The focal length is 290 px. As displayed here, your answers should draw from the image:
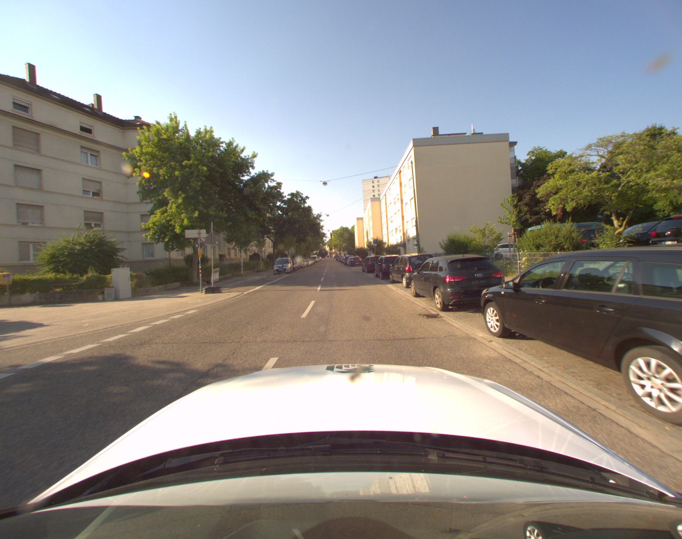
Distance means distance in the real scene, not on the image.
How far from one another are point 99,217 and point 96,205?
1.16m

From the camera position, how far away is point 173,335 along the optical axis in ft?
20.9

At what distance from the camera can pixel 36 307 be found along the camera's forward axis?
12535 millimetres

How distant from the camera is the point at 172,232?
17846 millimetres

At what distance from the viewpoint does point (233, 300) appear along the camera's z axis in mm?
11583

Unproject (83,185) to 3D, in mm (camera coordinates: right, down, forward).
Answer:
(-24157, -7804, 27325)

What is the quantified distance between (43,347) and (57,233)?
27.1 meters

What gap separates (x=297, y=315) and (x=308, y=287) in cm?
830

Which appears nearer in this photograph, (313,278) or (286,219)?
(313,278)

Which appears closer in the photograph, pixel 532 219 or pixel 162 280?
pixel 162 280

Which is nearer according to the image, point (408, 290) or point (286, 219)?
point (408, 290)

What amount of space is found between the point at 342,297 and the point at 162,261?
89.4ft

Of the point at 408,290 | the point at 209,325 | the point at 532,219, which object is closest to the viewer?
the point at 209,325

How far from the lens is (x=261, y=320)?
745cm

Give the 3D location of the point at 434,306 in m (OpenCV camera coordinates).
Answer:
(2.83, 1.10, 8.76)

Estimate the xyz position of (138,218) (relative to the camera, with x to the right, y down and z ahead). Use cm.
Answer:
(-2137, -533, 3081)

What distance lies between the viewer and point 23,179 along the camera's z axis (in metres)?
23.5

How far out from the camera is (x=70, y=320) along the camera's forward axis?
366 inches

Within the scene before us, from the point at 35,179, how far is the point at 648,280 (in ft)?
119

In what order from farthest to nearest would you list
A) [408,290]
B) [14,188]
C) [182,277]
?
[14,188], [182,277], [408,290]

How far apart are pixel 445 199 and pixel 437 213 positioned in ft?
6.74

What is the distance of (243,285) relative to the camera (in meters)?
20.6

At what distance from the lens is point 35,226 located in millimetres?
24164
